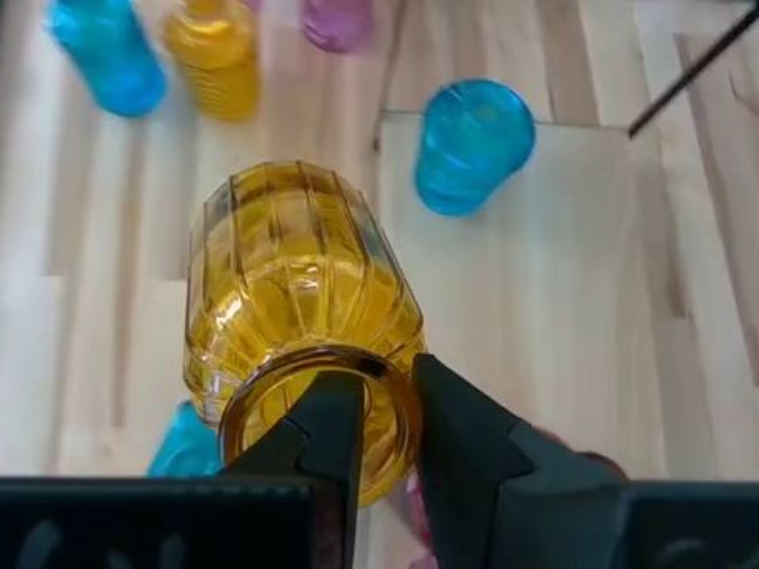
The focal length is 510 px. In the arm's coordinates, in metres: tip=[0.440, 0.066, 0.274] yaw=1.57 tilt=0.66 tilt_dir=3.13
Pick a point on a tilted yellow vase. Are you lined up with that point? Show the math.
Tilted yellow vase: pixel (294, 316)
Going straight down, the gripper lands at: (392, 378)
Offset right in the image ≈ -0.020 m
Offset up in the image ≈ 0.011 m
Image right, in the arm's axes = (cos(yaw), sin(yaw)) = (cos(1.57), sin(1.57)) = (0.001, 1.000)
Image up, in the arm's axes = (-sin(yaw), cos(yaw)) = (-1.000, 0.001)
Move = offset right · image right + offset up · image up = -0.020 · (0.001, 1.000) + 0.011 · (-1.000, 0.001) = (-0.011, -0.020) m
Target = tip + move = (0.440, 0.066) + (-0.011, -0.020) = (0.429, 0.046) m
Distance to move = √((-0.011)² + (-0.020)²) = 0.023 m
Lined up (within 0.02 m)? 0.023 ≥ 0.02, so no
